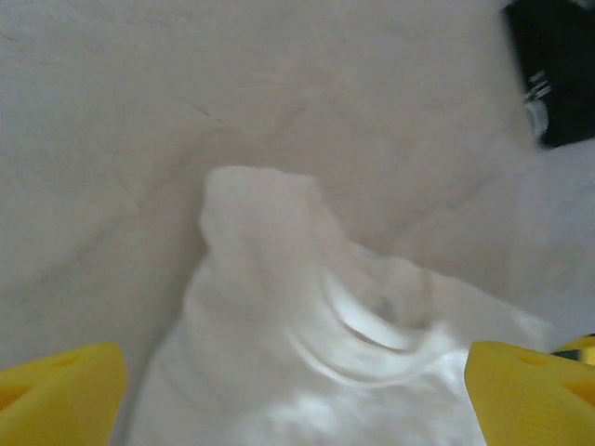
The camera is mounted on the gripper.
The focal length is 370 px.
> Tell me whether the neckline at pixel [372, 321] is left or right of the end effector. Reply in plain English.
My answer: right.
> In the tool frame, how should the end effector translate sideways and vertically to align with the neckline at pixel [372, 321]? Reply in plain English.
Shift 4.7 cm to the right and 7.3 cm down.
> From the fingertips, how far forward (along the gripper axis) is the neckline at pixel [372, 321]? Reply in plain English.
The neckline at pixel [372, 321] is 9.9 cm ahead.
